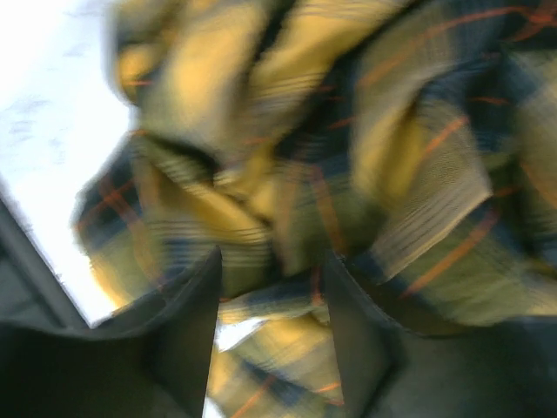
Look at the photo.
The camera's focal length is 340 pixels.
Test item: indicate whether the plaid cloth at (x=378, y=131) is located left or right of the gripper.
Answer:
Right, no doubt.
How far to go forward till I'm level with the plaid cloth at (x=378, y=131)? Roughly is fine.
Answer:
2 inches ahead.
